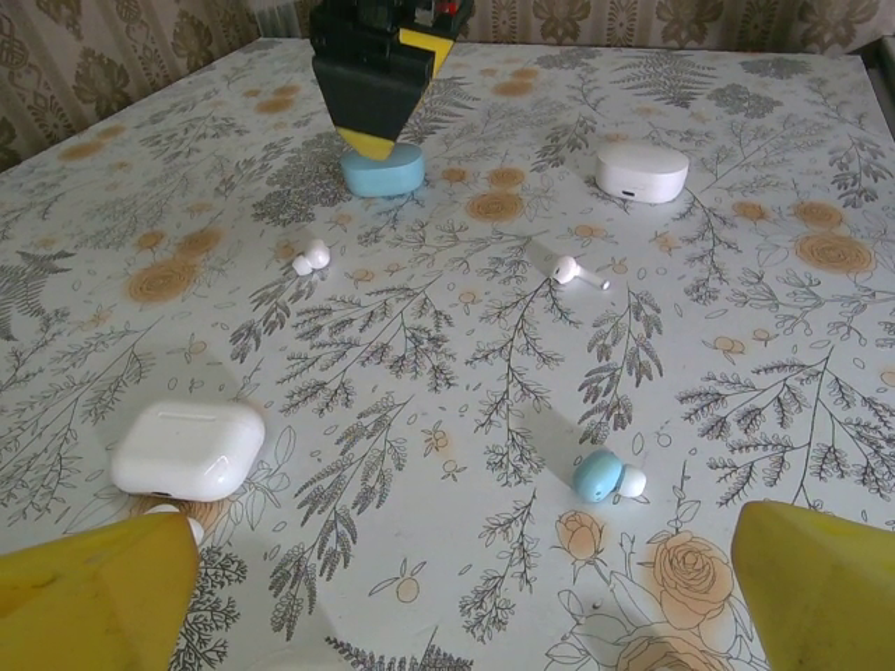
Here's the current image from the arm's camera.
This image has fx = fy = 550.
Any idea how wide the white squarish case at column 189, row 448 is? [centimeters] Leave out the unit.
5.9
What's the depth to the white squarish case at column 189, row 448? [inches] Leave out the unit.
8.6
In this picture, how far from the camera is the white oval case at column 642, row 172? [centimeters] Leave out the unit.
34.5
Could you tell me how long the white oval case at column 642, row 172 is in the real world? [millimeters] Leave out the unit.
57
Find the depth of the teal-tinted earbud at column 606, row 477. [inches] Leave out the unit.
8.0
